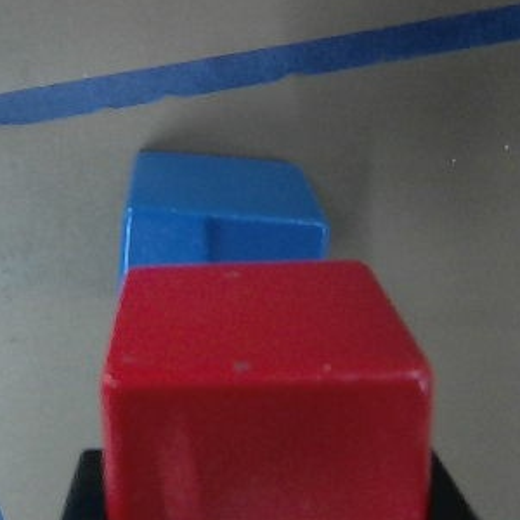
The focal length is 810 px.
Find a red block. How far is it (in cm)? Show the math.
Pixel: (267, 387)
Edges: (104, 439), (427, 439)
Apparent size = 427 − 104 = 323 px
Physical size ≈ 5.0 cm
Depth = focal length × physical size / apparent size = 810 × 5.0 / 323 = 12.5 cm
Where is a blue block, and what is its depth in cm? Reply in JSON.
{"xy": [198, 208], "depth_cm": 19.2}
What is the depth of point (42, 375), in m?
0.259
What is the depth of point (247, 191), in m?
0.207
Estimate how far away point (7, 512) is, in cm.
27.6
